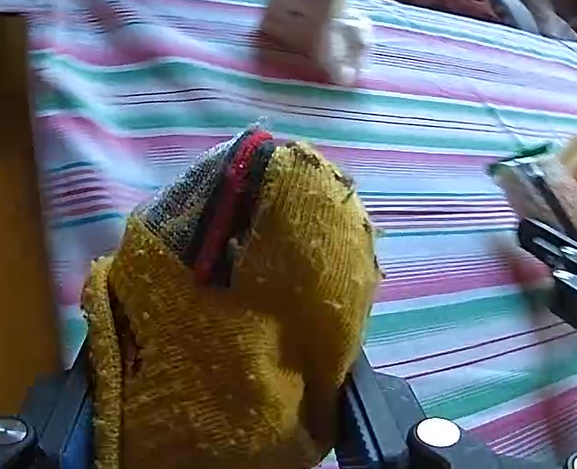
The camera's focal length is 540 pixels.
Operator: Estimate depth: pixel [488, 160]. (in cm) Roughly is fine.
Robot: 37 centimeters
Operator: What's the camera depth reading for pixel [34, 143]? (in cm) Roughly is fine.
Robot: 24 centimeters
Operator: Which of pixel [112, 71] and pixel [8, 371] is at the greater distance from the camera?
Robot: pixel [112, 71]
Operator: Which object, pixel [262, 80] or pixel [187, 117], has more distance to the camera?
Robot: pixel [262, 80]
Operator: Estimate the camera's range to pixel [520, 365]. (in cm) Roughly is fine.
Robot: 24 centimeters
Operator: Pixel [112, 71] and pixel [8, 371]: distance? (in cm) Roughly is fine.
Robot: 20 centimeters
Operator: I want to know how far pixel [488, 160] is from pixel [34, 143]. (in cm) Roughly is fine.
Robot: 30 centimeters
